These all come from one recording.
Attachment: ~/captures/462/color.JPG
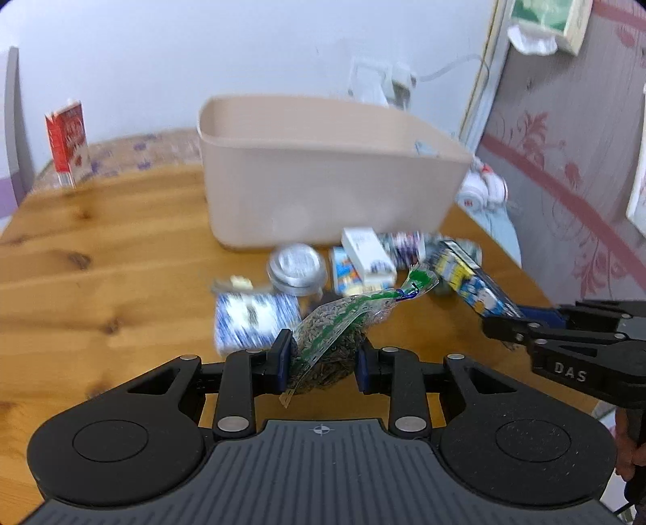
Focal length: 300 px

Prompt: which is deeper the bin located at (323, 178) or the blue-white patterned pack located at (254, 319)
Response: bin

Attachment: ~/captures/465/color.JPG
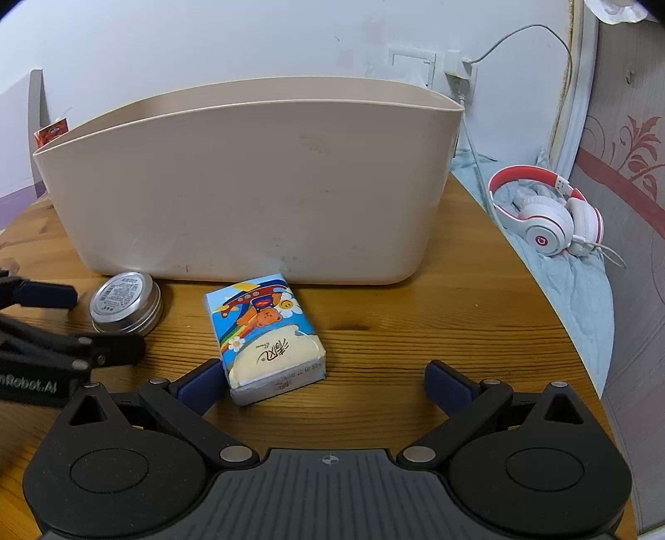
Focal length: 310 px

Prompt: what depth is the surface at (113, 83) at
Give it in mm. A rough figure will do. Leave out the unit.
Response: 415

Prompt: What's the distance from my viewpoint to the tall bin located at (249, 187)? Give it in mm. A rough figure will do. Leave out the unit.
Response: 140

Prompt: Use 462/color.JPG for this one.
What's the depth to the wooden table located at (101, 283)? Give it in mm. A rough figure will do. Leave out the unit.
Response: 231

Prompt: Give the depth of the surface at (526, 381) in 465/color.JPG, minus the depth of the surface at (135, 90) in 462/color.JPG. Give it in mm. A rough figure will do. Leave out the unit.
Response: -307

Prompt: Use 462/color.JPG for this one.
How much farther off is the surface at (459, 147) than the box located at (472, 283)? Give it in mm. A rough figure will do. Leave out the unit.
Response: 112

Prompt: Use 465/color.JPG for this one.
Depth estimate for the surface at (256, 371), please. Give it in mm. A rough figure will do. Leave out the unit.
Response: 133

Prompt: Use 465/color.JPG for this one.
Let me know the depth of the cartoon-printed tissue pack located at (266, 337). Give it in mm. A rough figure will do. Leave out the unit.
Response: 144

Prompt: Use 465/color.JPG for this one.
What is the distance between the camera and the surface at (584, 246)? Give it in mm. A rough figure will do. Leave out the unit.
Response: 330

